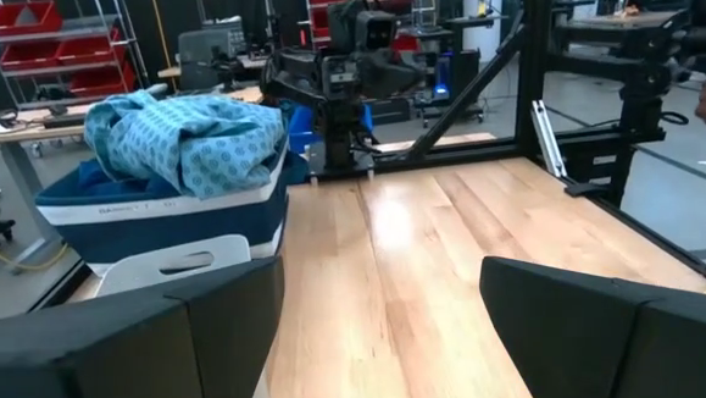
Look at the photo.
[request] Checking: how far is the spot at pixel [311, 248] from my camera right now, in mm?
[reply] ~537 mm
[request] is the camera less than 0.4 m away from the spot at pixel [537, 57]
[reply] No
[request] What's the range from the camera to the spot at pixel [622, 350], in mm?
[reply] ~64 mm
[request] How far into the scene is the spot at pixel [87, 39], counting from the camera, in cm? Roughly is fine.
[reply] ~381 cm
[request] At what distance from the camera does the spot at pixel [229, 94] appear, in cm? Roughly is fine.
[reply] ~215 cm
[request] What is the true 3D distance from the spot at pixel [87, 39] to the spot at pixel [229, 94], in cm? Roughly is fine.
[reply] ~270 cm
